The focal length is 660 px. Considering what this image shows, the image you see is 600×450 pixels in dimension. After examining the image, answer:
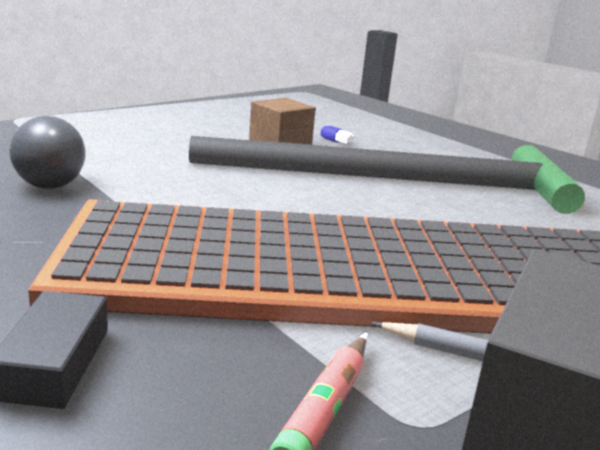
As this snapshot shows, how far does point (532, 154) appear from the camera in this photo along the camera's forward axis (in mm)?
625

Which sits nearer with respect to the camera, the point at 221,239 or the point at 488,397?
the point at 488,397

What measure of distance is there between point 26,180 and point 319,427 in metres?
0.333

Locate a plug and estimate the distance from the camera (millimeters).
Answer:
[336, 134], 692 millimeters

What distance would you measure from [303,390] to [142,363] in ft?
0.259

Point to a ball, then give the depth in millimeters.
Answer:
(47, 152), 479 millimeters

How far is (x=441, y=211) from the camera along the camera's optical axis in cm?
53.9

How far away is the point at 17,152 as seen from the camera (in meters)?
0.481

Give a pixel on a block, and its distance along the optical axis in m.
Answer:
[48,351], 0.282 m

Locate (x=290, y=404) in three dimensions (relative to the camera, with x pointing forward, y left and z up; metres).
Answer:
(0.299, 0.005, -0.081)

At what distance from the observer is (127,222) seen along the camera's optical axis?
16.68 inches

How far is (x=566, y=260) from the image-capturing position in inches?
11.74

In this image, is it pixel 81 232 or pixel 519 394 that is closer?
pixel 519 394

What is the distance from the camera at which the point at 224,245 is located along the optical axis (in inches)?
15.97

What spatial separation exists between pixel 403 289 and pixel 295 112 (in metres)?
0.298

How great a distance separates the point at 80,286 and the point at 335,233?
0.168 meters

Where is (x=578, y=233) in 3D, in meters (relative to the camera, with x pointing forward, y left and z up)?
(0.475, -0.195, -0.006)

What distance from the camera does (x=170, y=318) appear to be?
356 mm

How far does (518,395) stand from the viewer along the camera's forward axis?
23.1 cm

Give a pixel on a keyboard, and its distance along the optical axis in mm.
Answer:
(313, 264), 392 mm
